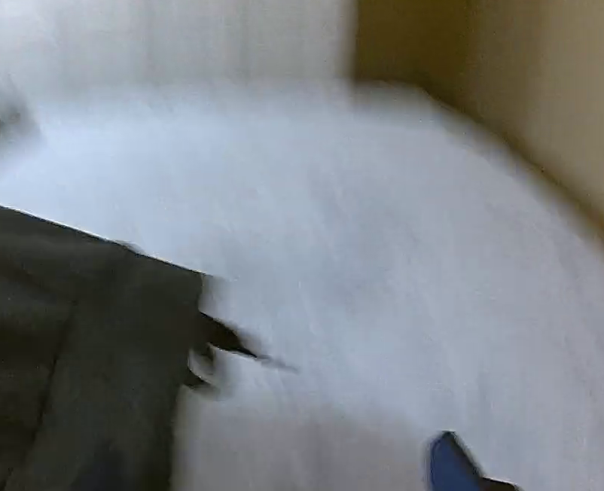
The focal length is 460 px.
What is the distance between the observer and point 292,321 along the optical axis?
1.472 feet

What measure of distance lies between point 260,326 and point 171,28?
162.2 centimetres

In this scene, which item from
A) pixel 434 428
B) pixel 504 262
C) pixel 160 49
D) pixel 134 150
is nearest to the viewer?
pixel 434 428

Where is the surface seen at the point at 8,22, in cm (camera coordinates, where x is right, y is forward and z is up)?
(-118.2, 149.2, 99.6)

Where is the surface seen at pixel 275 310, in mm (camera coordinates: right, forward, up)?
(-27, 461, -65)

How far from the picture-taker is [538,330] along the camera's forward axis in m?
0.447

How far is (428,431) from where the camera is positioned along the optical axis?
1.106 ft

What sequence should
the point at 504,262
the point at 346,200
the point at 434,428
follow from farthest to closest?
the point at 346,200, the point at 504,262, the point at 434,428

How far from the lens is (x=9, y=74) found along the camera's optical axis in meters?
1.643

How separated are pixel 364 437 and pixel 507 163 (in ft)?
2.429

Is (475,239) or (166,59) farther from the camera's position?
(166,59)

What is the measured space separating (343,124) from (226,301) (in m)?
0.665

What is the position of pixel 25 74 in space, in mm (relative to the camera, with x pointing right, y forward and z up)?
(-1166, 1662, 796)

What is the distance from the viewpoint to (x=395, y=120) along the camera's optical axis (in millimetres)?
1084

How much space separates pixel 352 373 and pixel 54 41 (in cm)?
188.4

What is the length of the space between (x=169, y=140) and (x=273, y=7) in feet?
3.395

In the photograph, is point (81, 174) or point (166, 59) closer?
point (81, 174)

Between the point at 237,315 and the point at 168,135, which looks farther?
the point at 168,135

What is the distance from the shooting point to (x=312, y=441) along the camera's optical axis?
0.328 metres

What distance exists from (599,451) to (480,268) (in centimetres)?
27.3

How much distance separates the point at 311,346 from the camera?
1.373 feet

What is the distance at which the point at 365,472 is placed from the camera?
30.5cm

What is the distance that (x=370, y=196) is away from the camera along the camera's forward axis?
70.1 cm
